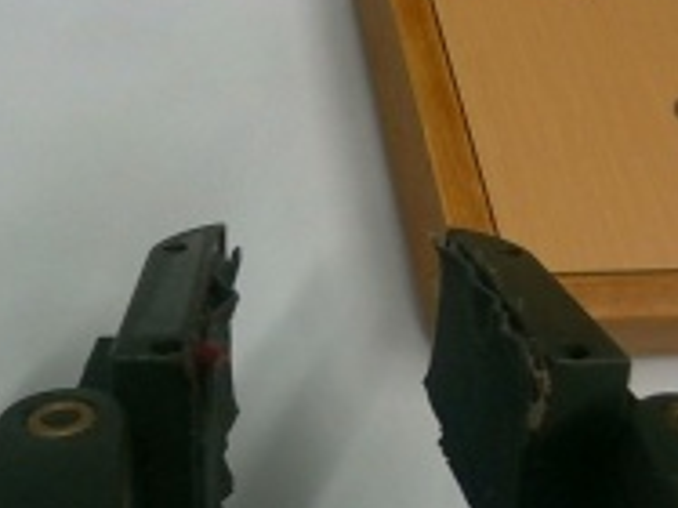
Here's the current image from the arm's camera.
How far into the scene is pixel (404, 324), counting from the camera? Roughly is fine.
Maybe 15 cm.
How far back from the lens is pixel (411, 99)? Roughly is fine.
Maybe 16 cm.
Tell me the distance from the viewpoint to pixel (273, 339). Roughly is fine.
Approximately 15 cm.
